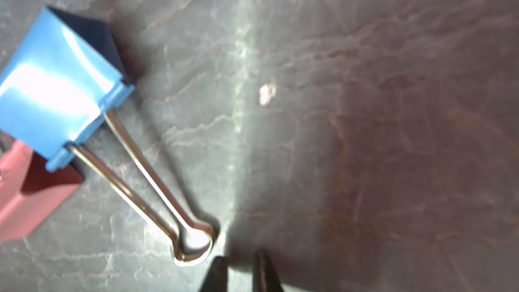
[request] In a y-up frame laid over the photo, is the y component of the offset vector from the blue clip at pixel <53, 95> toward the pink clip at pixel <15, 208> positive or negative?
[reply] negative
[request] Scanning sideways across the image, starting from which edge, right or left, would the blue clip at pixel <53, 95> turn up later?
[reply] right
